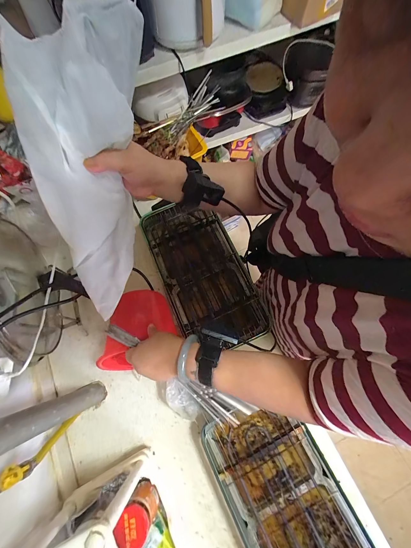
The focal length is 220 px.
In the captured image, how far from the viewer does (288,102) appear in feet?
4.109

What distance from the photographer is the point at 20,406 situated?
1.656 ft

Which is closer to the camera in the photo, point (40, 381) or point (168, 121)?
point (40, 381)

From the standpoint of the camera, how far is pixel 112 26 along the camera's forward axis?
0.237 metres

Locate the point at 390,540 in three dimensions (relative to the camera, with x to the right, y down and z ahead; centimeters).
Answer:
(88.9, 128.1, 106.0)

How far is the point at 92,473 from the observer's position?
52.9 cm

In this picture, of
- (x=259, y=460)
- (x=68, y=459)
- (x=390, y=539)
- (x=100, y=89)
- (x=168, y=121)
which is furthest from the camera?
(x=390, y=539)

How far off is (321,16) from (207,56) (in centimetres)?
48.1

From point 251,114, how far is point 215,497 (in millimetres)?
1572

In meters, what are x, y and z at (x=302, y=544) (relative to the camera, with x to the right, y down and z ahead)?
(0.204, 0.568, 0.462)

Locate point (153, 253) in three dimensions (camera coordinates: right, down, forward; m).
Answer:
(-0.147, -0.060, 0.628)

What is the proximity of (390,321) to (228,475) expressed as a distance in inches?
18.68

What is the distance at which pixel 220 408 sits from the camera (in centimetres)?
44.3

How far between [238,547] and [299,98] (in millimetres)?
1836

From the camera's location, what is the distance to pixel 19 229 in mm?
538

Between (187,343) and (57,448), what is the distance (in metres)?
0.481

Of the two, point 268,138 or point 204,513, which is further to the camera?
point 268,138

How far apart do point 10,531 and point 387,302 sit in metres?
0.696

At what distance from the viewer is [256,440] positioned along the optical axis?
519 millimetres

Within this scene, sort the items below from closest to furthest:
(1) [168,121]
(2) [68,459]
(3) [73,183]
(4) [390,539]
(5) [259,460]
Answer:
1. (3) [73,183]
2. (5) [259,460]
3. (2) [68,459]
4. (1) [168,121]
5. (4) [390,539]

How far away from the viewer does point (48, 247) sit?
2.011 ft

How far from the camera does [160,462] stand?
1.726 ft

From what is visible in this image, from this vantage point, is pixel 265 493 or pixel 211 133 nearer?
pixel 265 493
